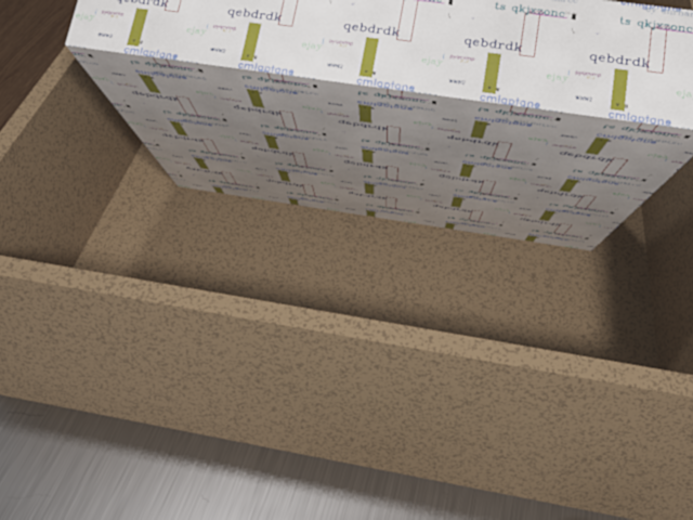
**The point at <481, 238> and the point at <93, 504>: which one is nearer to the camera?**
point at <93, 504>

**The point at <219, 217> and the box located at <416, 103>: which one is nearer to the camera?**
box located at <416, 103>

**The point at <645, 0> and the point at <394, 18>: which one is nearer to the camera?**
point at <394, 18>

